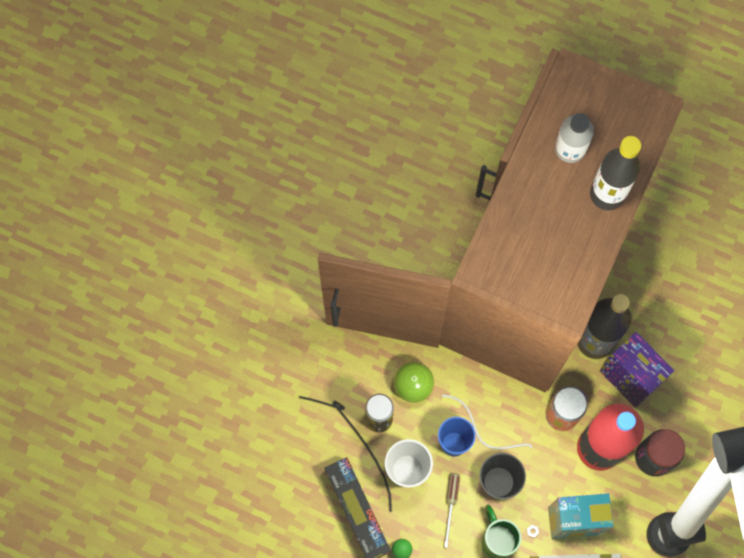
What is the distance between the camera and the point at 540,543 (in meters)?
2.749

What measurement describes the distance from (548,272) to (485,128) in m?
0.637

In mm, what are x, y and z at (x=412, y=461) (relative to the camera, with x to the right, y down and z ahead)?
(77, 350, 2786)

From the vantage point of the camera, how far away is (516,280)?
2.404 m

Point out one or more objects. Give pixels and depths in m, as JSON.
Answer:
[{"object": "mug", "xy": [500, 536], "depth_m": 2.748}, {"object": "bottle", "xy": [605, 327], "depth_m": 2.642}]

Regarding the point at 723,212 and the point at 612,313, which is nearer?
the point at 612,313

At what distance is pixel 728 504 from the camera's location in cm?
276.7

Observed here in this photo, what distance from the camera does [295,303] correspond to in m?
2.872

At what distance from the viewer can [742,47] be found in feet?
9.889

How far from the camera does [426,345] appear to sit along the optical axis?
9.329 ft

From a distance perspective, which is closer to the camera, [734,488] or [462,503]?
[734,488]

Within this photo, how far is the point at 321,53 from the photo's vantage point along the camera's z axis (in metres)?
3.012

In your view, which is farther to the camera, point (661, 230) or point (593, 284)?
point (661, 230)

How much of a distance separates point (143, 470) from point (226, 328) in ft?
1.044

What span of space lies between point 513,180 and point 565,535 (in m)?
0.703

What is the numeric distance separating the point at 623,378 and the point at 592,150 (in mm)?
495

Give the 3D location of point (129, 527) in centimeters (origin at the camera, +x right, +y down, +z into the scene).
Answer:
(-45.9, 47.0, 275.8)

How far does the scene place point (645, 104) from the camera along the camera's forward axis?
2.485m
